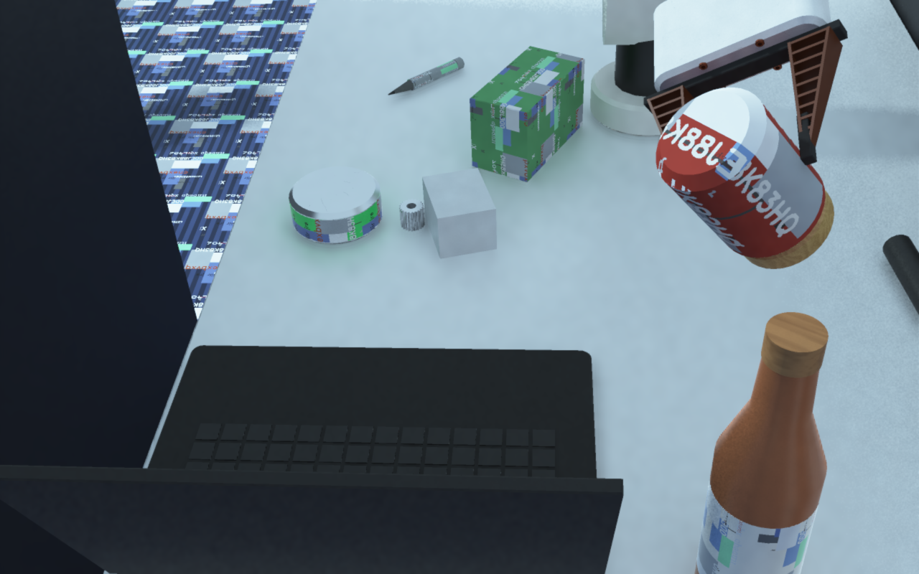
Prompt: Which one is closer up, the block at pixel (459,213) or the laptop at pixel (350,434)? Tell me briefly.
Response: the laptop

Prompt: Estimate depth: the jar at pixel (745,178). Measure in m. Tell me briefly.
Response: About 0.521 m.

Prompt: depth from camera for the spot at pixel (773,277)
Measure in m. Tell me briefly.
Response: 0.927 m, roughly.

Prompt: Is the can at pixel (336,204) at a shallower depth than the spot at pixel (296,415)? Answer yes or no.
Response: No

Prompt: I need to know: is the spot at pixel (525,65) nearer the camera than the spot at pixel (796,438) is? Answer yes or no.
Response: No

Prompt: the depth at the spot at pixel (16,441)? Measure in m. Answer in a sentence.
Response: It's roughly 1.209 m from the lens.

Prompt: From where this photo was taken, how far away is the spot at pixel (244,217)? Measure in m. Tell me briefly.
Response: Somewhere near 1.029 m.

